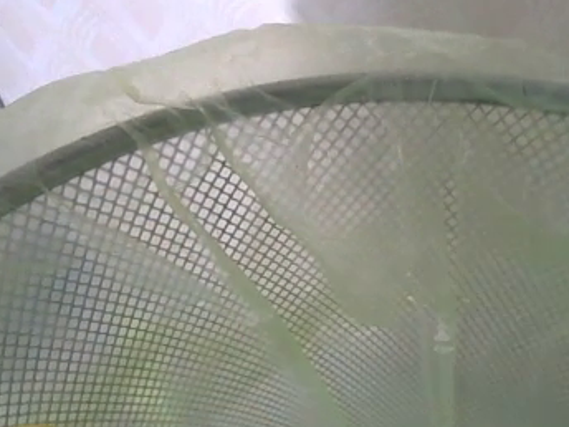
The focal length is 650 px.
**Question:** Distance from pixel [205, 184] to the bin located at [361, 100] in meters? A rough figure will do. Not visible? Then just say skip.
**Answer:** About 0.05 metres, straight-line.

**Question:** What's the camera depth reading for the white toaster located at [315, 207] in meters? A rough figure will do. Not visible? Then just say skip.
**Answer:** skip

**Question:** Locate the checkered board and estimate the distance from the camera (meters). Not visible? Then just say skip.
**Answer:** skip

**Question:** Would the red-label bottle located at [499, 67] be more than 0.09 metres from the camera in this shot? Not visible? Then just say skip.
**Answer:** skip

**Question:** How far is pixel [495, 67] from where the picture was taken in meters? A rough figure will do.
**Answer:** Estimated at 0.16 metres.

